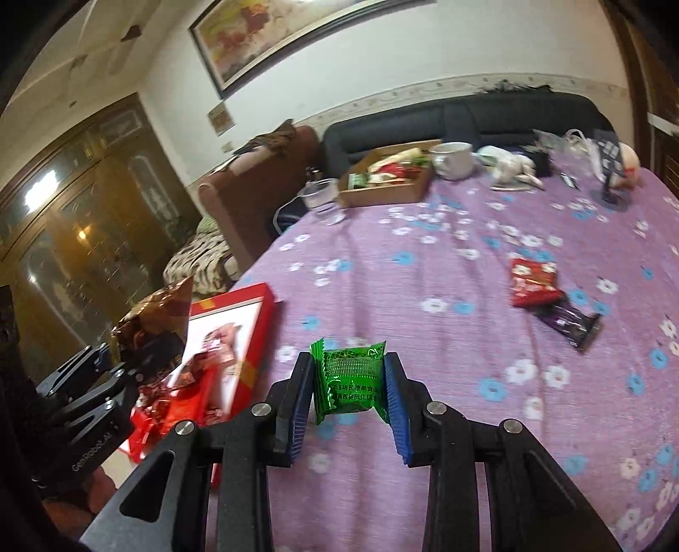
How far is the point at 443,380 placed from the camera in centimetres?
19.4

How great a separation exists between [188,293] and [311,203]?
0.359m

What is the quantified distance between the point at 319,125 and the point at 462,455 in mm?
2036

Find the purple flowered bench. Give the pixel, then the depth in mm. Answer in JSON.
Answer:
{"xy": [424, 237], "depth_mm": 342}

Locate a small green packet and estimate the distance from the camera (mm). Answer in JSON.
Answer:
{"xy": [349, 379], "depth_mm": 102}

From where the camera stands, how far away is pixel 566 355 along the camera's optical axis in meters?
0.157

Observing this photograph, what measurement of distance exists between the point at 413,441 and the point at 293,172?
5.421 ft

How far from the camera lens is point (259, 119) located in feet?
5.723

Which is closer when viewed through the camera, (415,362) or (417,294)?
(415,362)

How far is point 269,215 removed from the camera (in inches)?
55.28

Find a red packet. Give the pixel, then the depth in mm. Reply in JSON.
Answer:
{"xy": [532, 281], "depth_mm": 202}

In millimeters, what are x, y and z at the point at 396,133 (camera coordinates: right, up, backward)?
(285, 901, -1260)

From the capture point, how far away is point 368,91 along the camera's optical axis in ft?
4.357

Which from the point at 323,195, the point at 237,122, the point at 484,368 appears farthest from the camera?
the point at 237,122

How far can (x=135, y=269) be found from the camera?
7.158ft

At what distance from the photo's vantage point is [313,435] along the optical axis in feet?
0.634

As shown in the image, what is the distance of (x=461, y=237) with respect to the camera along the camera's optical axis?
31.2 centimetres

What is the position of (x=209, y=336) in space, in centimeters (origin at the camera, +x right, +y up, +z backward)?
(-17.4, -5.6, -29.5)

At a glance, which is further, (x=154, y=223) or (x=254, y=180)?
(x=154, y=223)

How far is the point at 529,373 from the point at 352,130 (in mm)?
1639
